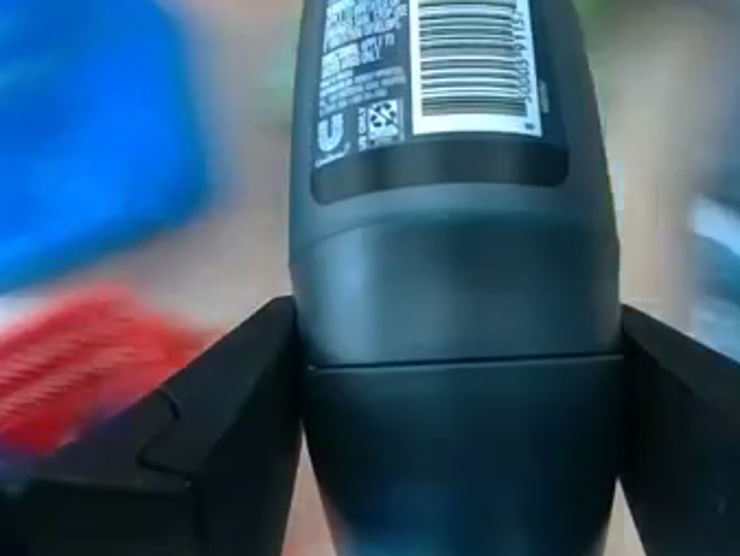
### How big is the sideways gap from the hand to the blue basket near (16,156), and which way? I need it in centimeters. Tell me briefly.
Looks like 16.4cm to the left.

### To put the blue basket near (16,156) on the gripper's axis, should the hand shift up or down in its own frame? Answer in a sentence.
The gripper should go down.

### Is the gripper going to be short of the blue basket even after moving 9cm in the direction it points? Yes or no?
yes

